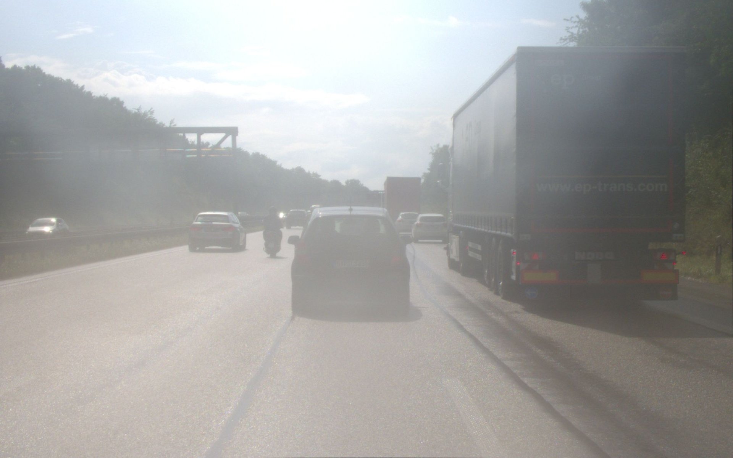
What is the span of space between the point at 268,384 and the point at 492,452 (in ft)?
11.7

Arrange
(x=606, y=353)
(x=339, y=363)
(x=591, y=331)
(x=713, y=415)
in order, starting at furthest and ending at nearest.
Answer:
(x=591, y=331) → (x=606, y=353) → (x=339, y=363) → (x=713, y=415)

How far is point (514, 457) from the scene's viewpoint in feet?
26.5

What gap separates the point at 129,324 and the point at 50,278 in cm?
1111

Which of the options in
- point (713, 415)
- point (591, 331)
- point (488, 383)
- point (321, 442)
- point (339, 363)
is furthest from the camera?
point (591, 331)

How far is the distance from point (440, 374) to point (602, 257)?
26.4 feet

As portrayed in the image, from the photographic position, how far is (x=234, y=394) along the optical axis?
10.6 meters

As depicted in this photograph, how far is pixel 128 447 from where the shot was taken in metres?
8.28

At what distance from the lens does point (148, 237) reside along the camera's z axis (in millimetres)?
50178

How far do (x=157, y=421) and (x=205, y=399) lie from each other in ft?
3.48

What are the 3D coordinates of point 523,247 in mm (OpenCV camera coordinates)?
(2378, 352, 19561)

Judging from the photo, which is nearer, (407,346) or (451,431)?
(451,431)

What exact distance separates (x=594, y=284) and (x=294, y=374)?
8.38m

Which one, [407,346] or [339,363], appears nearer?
[339,363]

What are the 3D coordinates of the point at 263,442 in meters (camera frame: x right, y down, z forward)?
(-0.65, 1.42, 8.55)

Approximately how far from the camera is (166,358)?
13118 mm

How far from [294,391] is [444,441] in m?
2.71

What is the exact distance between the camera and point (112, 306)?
1991 cm

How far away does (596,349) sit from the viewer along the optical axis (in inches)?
569

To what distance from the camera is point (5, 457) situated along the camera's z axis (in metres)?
8.01

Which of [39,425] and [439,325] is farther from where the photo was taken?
[439,325]

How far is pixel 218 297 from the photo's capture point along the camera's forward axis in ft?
73.9

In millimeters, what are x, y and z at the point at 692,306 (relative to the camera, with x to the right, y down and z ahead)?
(4831, 1198, 19223)
